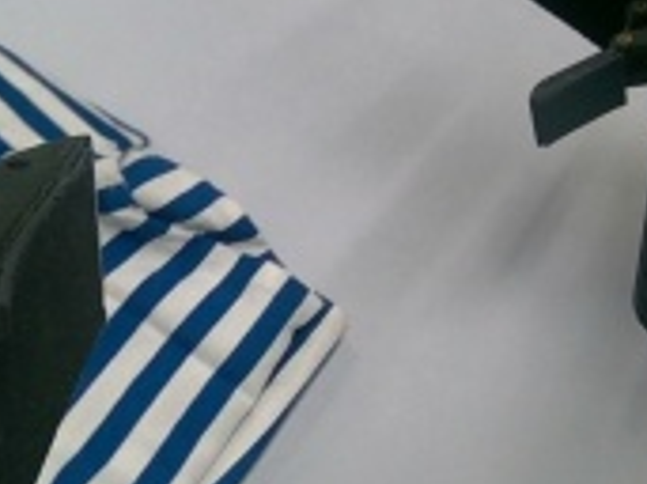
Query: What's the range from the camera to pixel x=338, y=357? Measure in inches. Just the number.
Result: 12.2
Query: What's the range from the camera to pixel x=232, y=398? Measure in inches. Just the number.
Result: 10.6
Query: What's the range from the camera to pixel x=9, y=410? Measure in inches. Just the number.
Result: 3.0
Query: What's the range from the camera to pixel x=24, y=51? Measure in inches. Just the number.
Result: 12.9
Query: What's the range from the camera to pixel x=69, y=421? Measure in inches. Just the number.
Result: 9.7
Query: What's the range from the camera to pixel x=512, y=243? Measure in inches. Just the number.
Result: 14.8
